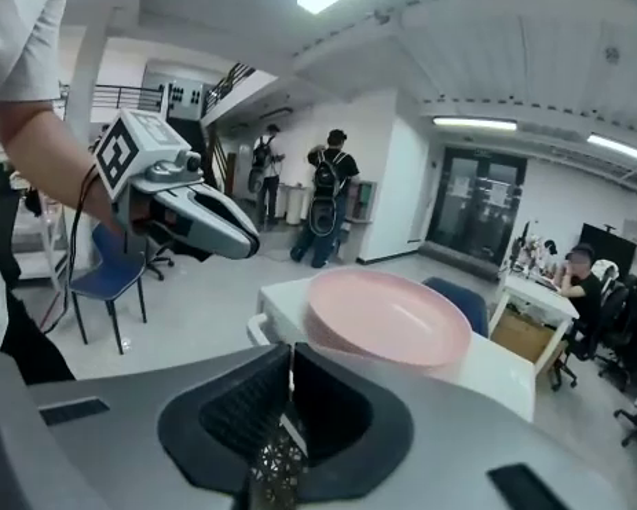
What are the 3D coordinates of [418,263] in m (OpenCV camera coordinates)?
(1.952, 0.165, 3.927)

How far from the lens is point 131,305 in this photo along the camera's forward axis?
1.217 metres

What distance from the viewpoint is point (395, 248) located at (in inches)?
151.42

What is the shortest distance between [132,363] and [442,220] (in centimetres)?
574.0

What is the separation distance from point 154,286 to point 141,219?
1.895 m

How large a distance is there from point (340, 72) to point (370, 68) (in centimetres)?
43.6

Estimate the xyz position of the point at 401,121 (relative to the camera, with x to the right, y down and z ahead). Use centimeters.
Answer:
(132.8, -206.6, 287.0)

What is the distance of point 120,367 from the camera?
772mm

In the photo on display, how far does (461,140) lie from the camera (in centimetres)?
382.0

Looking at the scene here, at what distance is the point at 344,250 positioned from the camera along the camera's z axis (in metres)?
3.147

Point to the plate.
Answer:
(387, 315)

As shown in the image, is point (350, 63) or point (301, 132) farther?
point (301, 132)

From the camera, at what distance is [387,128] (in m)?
2.807

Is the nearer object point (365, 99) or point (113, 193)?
point (113, 193)

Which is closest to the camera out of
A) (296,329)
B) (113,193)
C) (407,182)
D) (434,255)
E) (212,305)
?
(113,193)

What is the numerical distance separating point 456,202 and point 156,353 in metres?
5.717

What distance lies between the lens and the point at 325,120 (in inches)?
134.56

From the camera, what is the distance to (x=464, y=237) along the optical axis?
4430 millimetres
